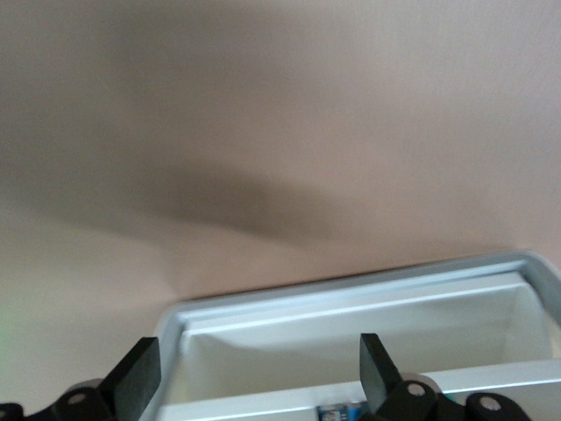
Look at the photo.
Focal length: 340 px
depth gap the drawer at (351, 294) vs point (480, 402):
6 inches.
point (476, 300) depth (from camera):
9 inches.
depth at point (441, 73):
7 inches.
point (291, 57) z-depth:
7 inches.
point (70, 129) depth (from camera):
8 inches.
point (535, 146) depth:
8 inches.
